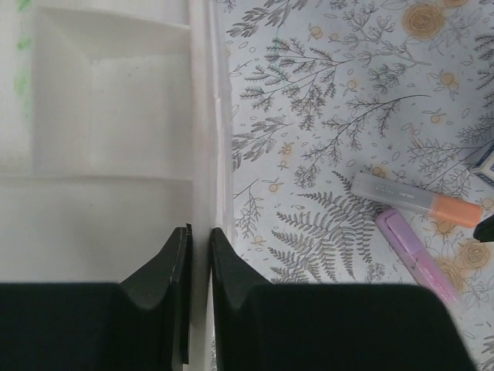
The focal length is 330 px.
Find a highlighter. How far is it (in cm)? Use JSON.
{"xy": [418, 260], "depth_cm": 31.8}
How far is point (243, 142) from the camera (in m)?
0.356
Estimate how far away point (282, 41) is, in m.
0.355
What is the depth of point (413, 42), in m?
0.340
